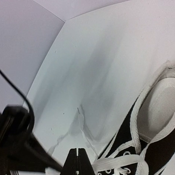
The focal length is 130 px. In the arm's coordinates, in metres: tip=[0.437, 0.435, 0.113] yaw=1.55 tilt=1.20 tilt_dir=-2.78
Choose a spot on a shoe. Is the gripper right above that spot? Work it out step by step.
Shoe: at (163, 122)
Where the gripper would land: (114, 154)
Gap right in the picture ≈ 0.057 m
Gap up in the picture ≈ 0.025 m
Picture right, in the arm's axes = (cos(yaw), sin(yaw)) = (cos(1.55), sin(1.55)) = (0.021, 1.000)
Picture up, in the arm's axes = (-sin(yaw), cos(yaw)) = (-1.000, 0.021)
Move = gap right * picture right + gap up * picture up = 0.057 * (0.021, 1.000) + 0.025 * (-1.000, 0.021) = (-0.024, 0.058) m
Goal = tip + move = (0.437, 0.435) + (-0.024, 0.058) = (0.413, 0.493) m
Length of the move = sqrt((-0.024)^2 + 0.058^2) = 0.063 m
Lined up (within 0.02 m)? 0.063 >= 0.02, so no
